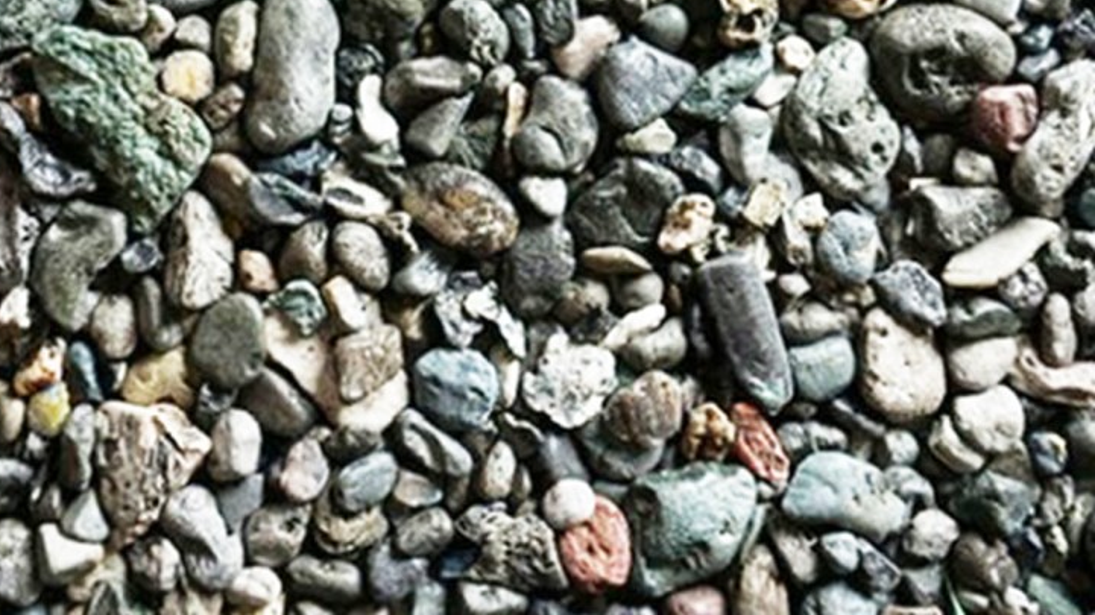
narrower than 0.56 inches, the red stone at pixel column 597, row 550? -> no
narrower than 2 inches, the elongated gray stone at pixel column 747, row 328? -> yes
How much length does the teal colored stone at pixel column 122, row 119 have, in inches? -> 2.9 inches
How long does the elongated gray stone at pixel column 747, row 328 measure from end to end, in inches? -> 2.3 inches
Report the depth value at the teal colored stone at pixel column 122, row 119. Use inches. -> 33.5 inches
